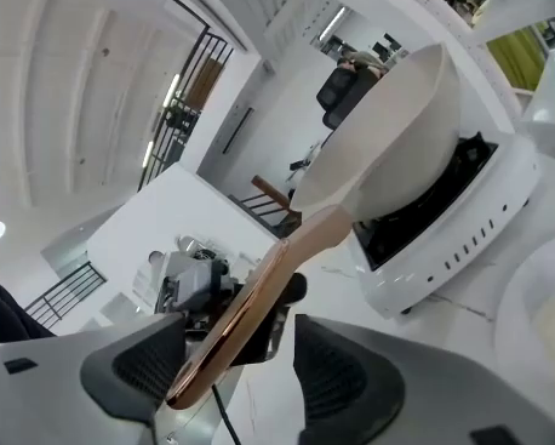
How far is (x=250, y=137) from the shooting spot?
4.06m

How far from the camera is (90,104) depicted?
272.5cm

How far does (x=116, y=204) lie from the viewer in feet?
16.07

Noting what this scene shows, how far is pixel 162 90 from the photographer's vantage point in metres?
4.67

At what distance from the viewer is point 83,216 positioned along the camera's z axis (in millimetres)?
3767

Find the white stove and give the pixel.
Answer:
(452, 247)

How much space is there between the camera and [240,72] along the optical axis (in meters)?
2.50

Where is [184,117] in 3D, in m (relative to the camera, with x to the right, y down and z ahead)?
(-1.811, -2.218, 3.138)

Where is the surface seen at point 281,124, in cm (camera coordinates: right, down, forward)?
(16.0, -219.2, 388.4)

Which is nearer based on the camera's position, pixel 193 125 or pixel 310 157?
pixel 193 125

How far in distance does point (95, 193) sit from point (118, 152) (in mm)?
1735

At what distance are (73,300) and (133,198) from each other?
3.57 metres

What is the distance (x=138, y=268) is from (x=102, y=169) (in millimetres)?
4940

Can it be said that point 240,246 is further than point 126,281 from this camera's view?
No

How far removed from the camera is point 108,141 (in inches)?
157.17

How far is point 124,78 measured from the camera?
3134 millimetres

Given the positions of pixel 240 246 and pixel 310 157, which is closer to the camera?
pixel 240 246

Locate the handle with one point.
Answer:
(252, 303)

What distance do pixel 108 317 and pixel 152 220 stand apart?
3.32 meters
